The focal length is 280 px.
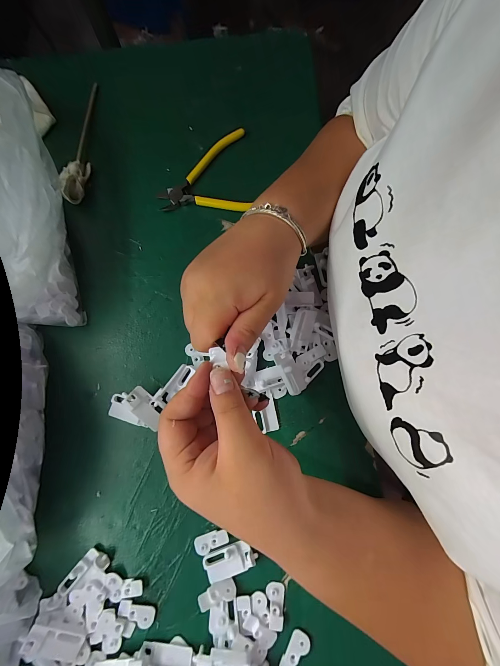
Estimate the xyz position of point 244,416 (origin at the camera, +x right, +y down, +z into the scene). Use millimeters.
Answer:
(-4, 51, 170)

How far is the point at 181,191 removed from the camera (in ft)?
1.124

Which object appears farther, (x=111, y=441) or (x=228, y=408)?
(x=111, y=441)

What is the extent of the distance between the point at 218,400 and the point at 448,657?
244 mm

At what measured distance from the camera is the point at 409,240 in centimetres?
18.3

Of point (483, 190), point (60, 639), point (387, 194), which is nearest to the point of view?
point (483, 190)

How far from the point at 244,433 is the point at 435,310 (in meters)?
0.146

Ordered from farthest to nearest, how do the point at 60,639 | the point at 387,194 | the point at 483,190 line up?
the point at 60,639 → the point at 387,194 → the point at 483,190

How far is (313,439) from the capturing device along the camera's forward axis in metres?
0.296

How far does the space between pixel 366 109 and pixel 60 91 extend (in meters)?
0.403

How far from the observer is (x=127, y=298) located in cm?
33.0

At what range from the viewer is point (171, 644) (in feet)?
0.838

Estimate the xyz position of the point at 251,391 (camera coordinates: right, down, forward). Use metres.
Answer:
(0.001, 0.041, 0.193)

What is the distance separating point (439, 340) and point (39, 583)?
40.7 cm

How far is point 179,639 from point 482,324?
0.366m

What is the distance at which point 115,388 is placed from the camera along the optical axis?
306 mm

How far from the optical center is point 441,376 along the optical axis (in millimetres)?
170

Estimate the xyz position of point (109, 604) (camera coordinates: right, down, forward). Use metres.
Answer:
(-0.134, 0.261, 0.266)

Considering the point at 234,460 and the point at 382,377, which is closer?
the point at 234,460

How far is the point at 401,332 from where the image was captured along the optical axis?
196 mm

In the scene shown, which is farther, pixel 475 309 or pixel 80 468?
pixel 80 468

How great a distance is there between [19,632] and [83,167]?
0.480 meters

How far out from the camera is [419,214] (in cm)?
17.6
